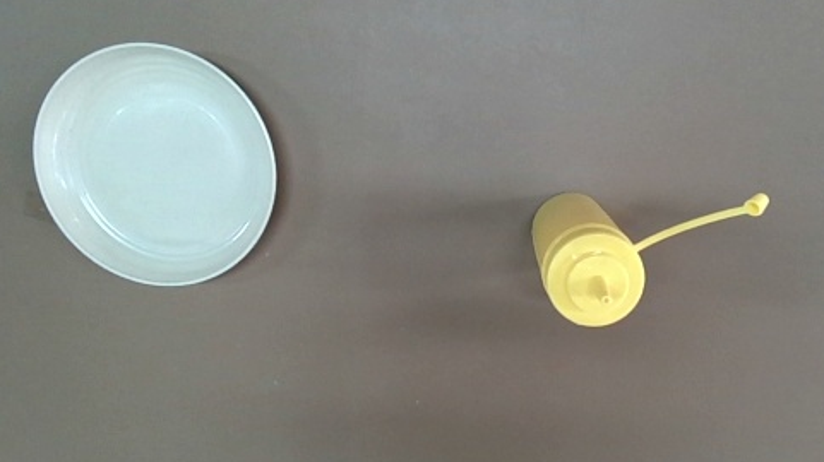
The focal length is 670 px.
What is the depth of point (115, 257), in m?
0.566
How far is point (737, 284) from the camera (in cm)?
58.7
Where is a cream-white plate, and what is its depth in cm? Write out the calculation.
Position in the image: (155, 156)
Opposite edges: (64, 74), (244, 254)
Apparent size = sqrt((244 - 64)^2 + (254 - 74)^2) = 255 px
True size ≈ 20.0 cm
Distance from the camera = focal length * true size / apparent size = 670 * 20.0 / 255 = 52.5 cm
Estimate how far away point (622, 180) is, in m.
0.566
